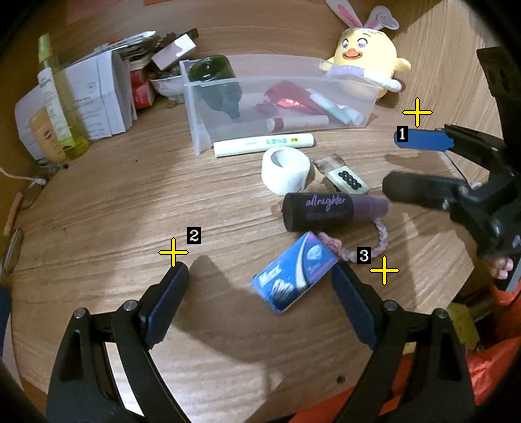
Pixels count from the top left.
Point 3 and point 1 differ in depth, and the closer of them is point 3.
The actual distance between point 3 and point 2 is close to 155mm.
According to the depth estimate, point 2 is 129mm from the camera.
